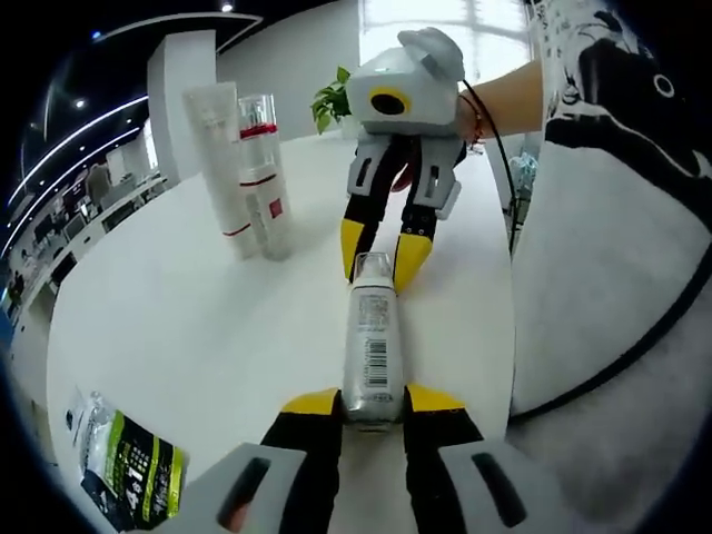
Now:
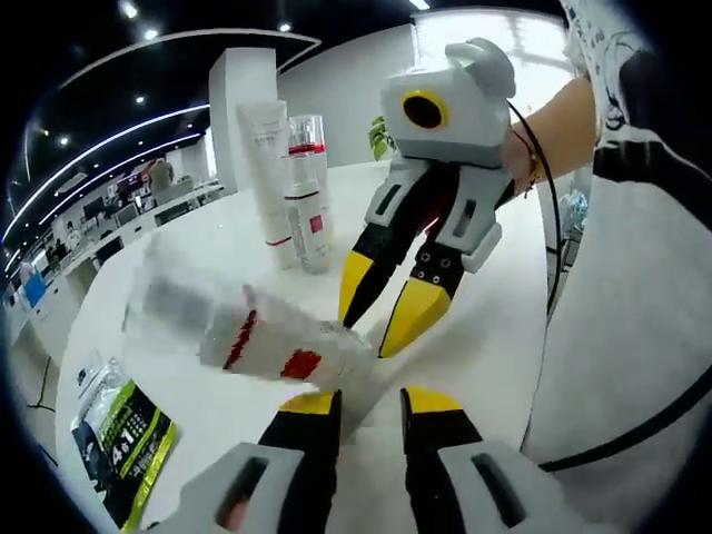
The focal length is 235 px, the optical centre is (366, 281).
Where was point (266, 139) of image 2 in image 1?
[217, 125]
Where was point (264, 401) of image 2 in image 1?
[259, 402]
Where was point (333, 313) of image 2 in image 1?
[305, 298]
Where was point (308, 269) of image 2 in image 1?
[271, 256]
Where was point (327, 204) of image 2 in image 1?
[283, 184]
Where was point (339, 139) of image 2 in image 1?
[282, 115]
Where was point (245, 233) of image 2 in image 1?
[197, 225]
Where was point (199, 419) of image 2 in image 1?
[200, 437]
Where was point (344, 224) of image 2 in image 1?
[298, 202]
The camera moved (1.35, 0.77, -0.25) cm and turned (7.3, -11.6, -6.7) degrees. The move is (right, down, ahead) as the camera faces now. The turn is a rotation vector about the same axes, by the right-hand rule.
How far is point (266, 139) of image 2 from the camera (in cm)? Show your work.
Match in image 1: (217, 125)
Lens distortion: too large to triangulate
Depth by eye ≈ 18.2 cm
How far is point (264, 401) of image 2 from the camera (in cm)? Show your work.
Match in image 1: (259, 402)
Lens distortion: too large to triangulate
Depth by eye ≈ 12.0 cm
